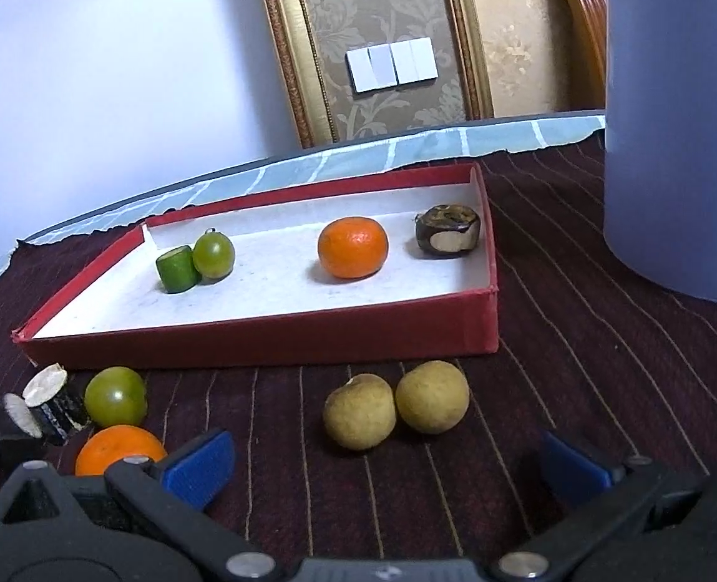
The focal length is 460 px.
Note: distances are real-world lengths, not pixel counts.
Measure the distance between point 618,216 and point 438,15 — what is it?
31.05 inches

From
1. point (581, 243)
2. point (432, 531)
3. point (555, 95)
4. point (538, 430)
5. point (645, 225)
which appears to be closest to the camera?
point (432, 531)

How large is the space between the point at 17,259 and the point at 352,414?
2.399ft

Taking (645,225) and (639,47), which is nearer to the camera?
(639,47)

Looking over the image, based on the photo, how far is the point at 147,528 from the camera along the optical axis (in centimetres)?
6.9

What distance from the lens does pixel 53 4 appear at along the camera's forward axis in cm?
75.0

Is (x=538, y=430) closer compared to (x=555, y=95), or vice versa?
(x=538, y=430)

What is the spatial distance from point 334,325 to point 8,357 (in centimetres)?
33.7

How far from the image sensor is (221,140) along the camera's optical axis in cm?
97.6

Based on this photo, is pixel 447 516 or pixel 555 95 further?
pixel 555 95

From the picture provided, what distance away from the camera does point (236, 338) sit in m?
0.22

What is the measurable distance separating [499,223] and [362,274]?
11.1 cm

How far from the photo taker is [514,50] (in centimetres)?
92.2

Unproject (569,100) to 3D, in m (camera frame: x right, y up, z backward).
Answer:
(0.504, 0.474, -0.983)

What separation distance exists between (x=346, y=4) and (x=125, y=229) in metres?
0.61

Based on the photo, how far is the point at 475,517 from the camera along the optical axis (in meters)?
0.13

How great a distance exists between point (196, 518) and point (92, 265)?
0.36 m

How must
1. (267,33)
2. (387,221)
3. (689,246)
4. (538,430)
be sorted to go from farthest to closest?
(267,33) → (387,221) → (689,246) → (538,430)

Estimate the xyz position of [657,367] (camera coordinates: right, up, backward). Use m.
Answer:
(0.124, -0.031, -0.163)

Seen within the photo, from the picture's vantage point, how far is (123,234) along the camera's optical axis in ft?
1.79

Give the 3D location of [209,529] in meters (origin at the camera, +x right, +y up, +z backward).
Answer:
(-0.024, -0.038, -0.065)

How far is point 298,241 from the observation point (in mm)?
360

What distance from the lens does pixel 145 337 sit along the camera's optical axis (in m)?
0.23
